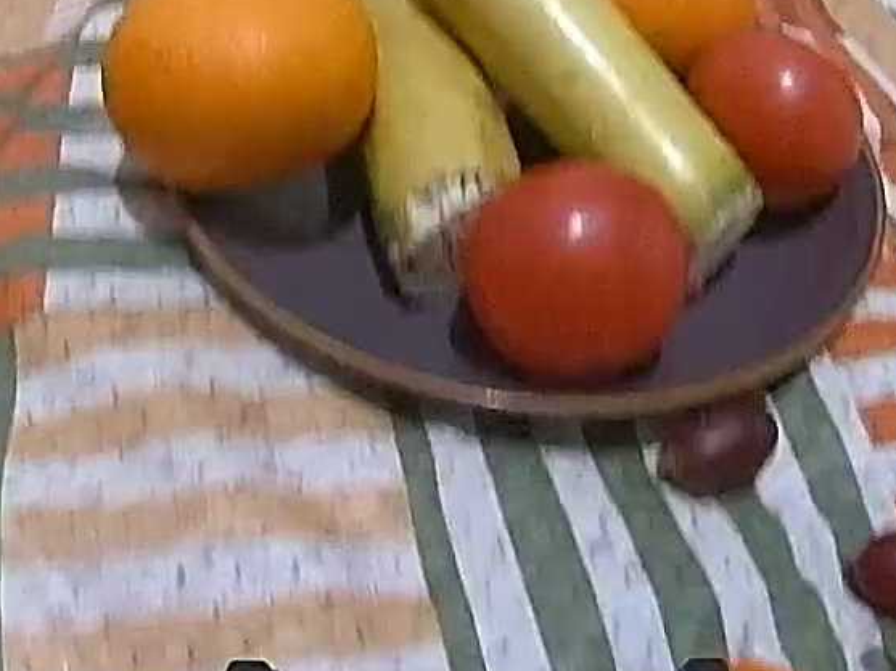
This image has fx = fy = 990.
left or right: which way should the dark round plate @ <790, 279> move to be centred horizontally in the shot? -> Left
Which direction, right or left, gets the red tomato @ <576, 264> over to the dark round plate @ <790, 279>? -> Right
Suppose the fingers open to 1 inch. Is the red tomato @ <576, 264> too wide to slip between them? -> Yes
